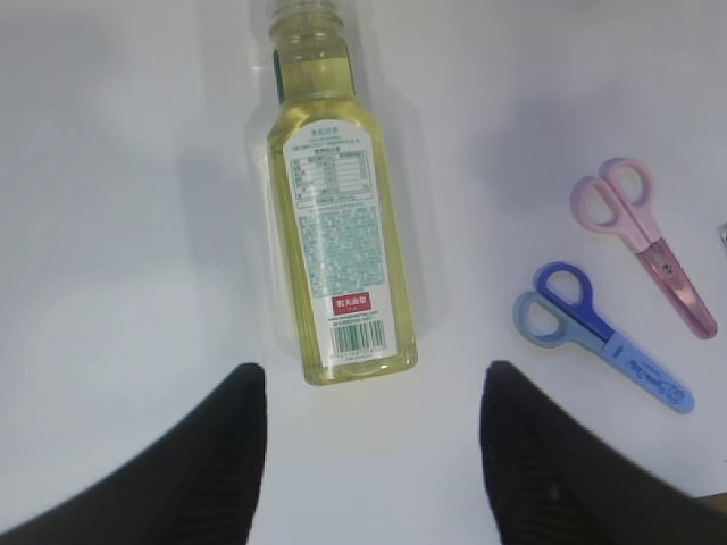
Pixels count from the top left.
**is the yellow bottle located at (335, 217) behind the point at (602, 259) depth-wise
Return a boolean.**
false

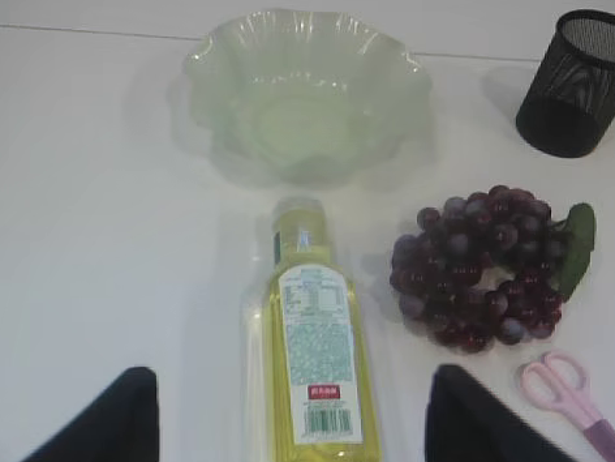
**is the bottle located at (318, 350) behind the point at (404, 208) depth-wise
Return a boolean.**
false

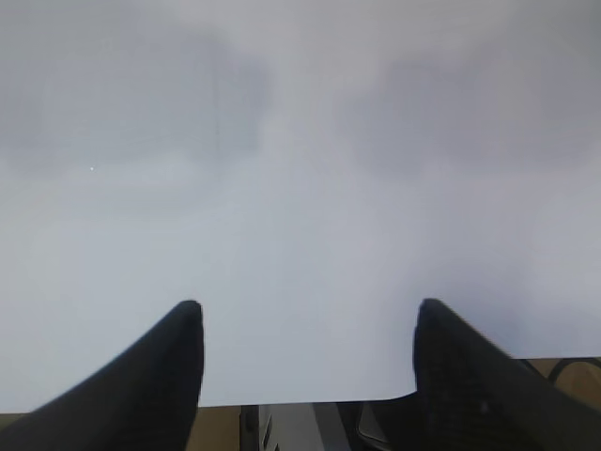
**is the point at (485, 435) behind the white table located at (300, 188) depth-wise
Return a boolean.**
false

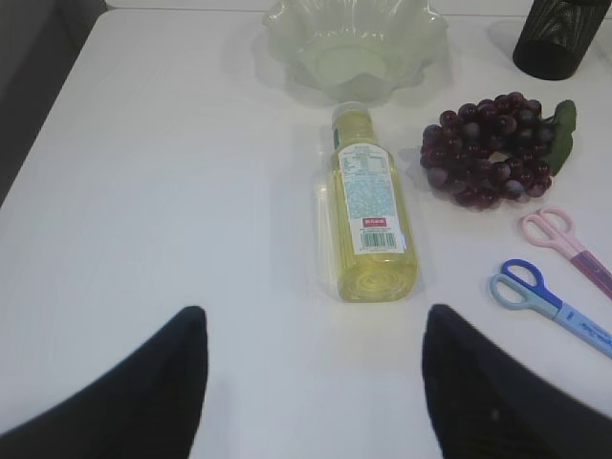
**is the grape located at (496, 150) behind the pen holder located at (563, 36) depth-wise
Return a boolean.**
false

